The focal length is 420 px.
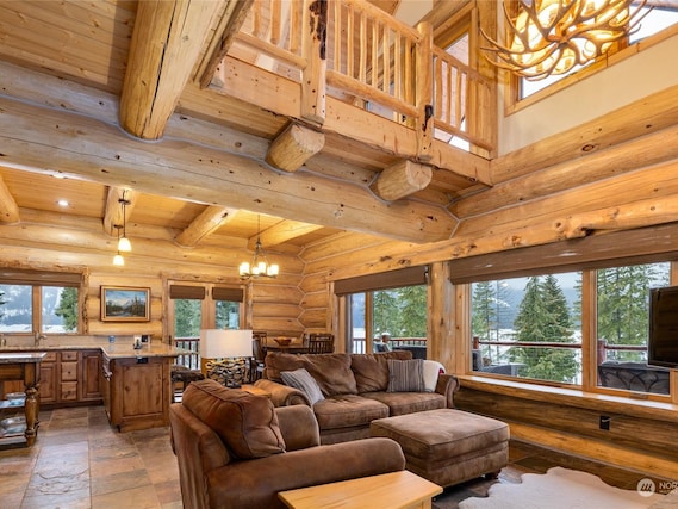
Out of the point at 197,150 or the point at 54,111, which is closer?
the point at 54,111

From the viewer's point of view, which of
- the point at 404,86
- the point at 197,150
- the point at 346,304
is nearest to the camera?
the point at 197,150

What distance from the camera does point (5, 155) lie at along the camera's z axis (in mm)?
2772

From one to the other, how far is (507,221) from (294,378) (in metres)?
2.83

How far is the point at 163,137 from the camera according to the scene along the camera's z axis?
326 centimetres

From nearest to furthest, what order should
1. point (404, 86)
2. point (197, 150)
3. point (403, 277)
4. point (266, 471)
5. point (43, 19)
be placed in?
point (266, 471), point (43, 19), point (197, 150), point (404, 86), point (403, 277)

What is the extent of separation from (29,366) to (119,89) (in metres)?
3.05

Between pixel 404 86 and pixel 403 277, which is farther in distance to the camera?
pixel 403 277

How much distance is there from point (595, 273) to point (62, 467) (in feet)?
16.9

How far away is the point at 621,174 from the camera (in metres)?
3.66

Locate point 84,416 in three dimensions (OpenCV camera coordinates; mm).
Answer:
(-3379, 2150, 5554)

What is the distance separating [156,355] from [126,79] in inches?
129

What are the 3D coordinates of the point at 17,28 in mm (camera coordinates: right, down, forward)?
(-1830, -1289, 2388)

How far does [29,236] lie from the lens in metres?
6.38

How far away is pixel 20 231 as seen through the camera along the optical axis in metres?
6.31

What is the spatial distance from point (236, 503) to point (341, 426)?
87.2 inches

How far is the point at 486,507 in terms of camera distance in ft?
9.10

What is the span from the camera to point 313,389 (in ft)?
13.5

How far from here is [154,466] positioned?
12.0 feet

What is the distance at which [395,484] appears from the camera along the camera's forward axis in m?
1.98

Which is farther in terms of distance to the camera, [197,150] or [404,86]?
[404,86]

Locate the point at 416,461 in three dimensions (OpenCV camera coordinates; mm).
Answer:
(570, 1521, 3040)

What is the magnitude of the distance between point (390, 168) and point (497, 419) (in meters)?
2.93
